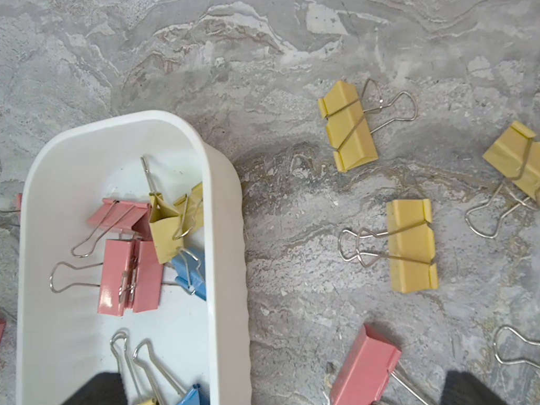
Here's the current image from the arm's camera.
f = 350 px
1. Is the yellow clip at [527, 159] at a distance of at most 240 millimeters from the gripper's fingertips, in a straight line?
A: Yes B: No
A: Yes
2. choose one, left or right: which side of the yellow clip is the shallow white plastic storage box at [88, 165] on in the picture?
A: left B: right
A: left
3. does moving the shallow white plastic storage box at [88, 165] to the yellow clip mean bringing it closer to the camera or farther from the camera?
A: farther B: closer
B: closer
